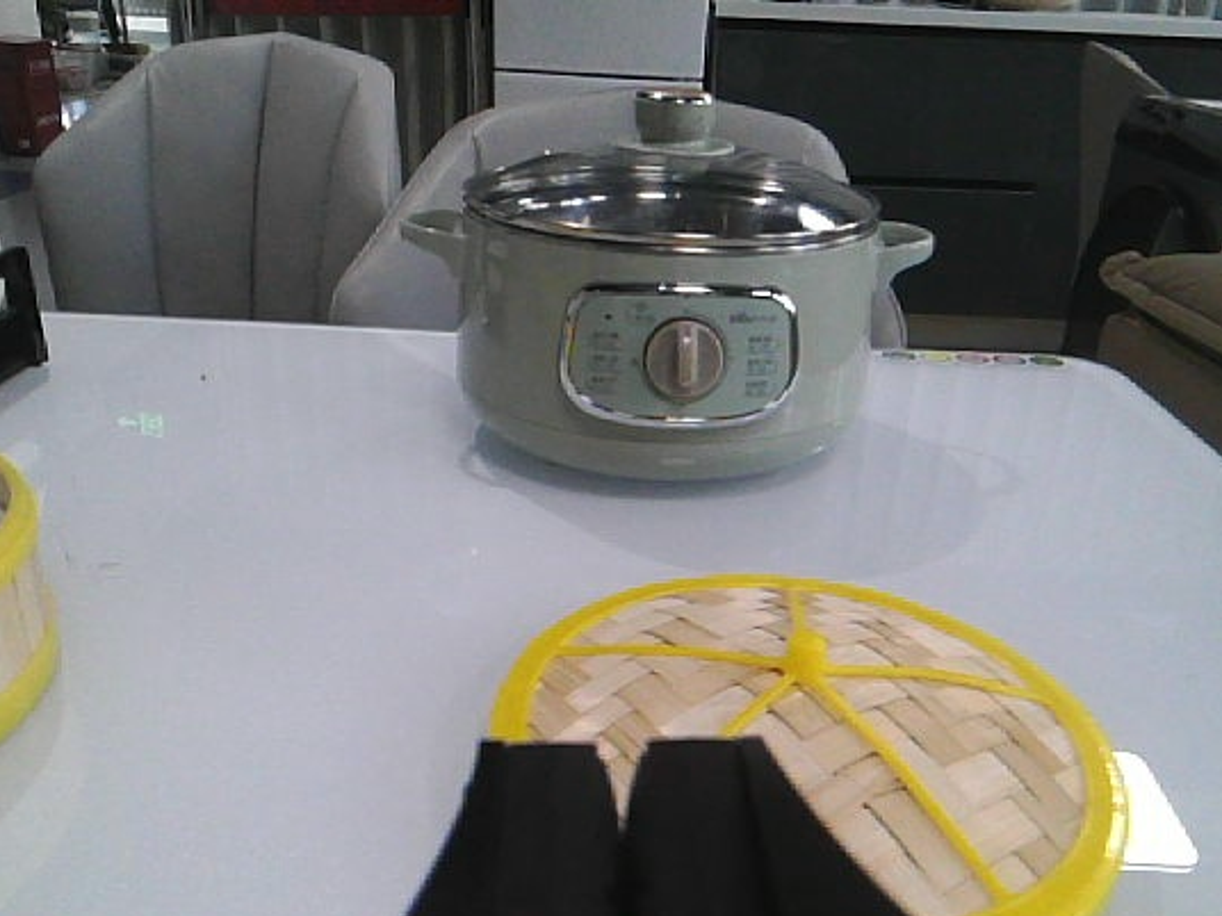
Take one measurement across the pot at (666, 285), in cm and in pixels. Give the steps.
Physical size ≈ 25.3 cm
Opposite edges: (468, 182), (850, 417)
Apparent size = √((850 − 468)² + (417 − 182)²) = 448 px
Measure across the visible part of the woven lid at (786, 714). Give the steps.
Physical size ≈ 21.2 cm
Opposite edges: (573, 617), (1117, 865)
Apparent size = √((1117 − 573)² + (865 − 617)²) = 598 px
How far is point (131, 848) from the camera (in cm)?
35.7
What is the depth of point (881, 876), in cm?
32.5
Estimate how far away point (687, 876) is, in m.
0.093
